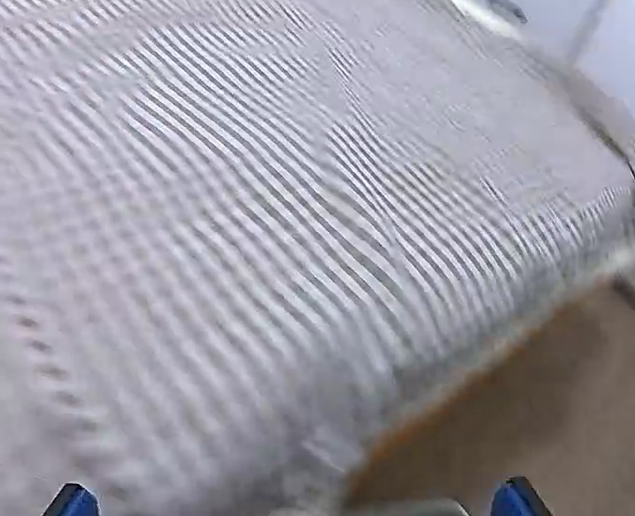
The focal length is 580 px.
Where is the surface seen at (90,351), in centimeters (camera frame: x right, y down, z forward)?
(-9.4, 3.7, 22.7)

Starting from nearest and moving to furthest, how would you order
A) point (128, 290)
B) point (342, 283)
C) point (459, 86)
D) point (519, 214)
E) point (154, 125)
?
point (128, 290)
point (342, 283)
point (154, 125)
point (519, 214)
point (459, 86)

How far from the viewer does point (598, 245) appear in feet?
1.752

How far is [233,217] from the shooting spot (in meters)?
0.322

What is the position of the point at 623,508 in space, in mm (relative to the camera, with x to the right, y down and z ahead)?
(537, 411, 839)

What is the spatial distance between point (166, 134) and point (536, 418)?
2.649 ft

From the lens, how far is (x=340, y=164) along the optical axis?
402 mm

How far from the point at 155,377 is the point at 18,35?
1.186ft

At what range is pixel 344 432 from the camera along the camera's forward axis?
0.281m

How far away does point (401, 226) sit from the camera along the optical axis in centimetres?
37.0

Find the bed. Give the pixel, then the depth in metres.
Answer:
(206, 177), 0.341 metres

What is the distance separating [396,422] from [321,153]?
189mm

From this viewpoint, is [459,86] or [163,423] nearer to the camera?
[163,423]

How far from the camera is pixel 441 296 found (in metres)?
0.341

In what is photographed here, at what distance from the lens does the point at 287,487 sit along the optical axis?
258 millimetres

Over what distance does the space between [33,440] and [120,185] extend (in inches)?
6.42

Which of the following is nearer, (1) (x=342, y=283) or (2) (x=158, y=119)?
(1) (x=342, y=283)

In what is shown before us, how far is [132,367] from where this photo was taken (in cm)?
23.0
